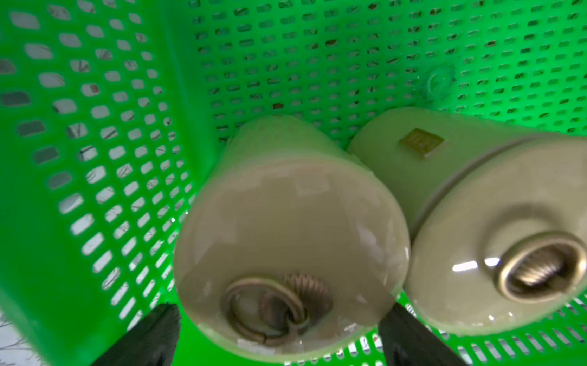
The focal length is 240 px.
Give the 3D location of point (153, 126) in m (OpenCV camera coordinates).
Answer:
(-0.065, -0.024, 0.107)

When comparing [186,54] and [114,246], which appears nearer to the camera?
[114,246]

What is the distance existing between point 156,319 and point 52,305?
0.096 feet

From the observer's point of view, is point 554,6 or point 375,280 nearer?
point 375,280

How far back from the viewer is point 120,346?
0.068 metres

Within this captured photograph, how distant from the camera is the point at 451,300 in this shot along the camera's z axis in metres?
0.084

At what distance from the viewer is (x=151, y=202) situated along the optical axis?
0.339ft

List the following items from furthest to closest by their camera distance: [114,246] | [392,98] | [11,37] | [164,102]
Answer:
[392,98], [164,102], [114,246], [11,37]

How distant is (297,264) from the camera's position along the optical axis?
0.221ft

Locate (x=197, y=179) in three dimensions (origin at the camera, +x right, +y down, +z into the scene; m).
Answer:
(-0.058, -0.002, 0.140)

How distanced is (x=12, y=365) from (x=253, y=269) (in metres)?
0.305

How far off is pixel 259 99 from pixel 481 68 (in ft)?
0.430

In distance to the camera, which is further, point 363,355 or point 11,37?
point 363,355

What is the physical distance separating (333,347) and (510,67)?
0.173 m

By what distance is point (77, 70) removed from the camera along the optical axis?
2.93 inches

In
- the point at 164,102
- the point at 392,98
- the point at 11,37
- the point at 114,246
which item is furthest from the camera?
the point at 392,98

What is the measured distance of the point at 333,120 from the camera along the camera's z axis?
0.145 metres

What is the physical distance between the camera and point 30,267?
0.061 metres

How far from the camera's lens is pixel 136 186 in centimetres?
9.5

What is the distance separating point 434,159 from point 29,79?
125mm

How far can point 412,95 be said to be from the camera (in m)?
0.144

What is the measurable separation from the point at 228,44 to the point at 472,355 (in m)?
0.198

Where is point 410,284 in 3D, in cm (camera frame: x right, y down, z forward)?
(3.9, 3.2, 8.2)
